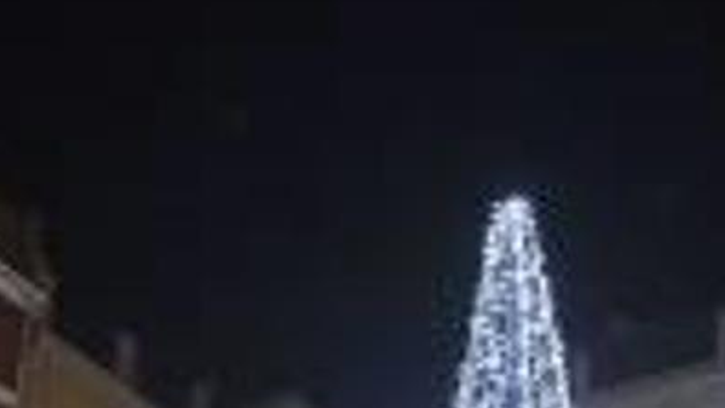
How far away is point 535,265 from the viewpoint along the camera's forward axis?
1804 inches

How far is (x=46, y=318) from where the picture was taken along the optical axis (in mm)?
51991

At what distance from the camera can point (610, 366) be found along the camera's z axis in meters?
63.0

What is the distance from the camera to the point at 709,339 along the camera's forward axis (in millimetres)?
61930

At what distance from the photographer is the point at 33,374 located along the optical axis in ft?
170

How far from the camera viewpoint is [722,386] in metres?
60.0

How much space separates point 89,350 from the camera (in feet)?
180

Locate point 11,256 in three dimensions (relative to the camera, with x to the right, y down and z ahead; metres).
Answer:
(-7.18, 1.07, 52.04)

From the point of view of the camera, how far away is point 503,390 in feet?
150

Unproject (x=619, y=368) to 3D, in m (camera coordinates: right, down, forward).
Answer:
(6.43, 4.12, 62.76)

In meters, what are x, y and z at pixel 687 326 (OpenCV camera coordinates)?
(8.21, 3.09, 63.24)

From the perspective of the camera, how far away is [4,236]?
5247cm
